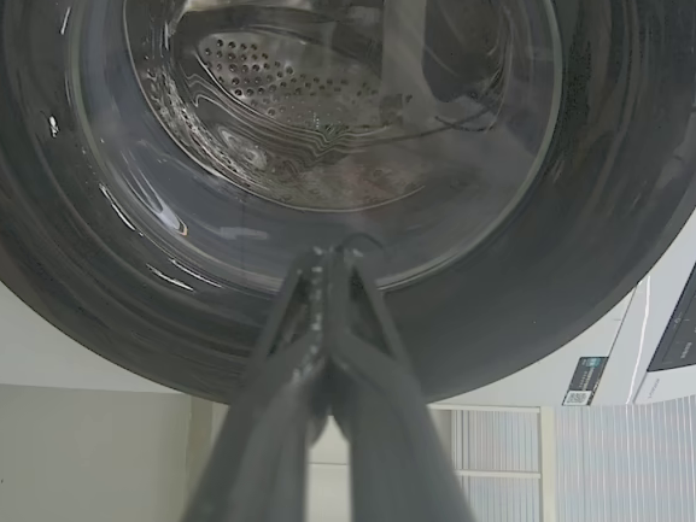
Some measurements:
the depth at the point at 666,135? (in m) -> Around 0.339 metres.
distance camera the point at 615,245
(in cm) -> Around 38.6 centimetres.
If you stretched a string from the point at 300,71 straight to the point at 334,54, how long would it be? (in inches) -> Around 1.1 inches.
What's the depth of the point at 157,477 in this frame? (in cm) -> Around 141.6 centimetres.
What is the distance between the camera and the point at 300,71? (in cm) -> Around 43.2 centimetres.
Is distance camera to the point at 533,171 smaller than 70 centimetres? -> Yes.
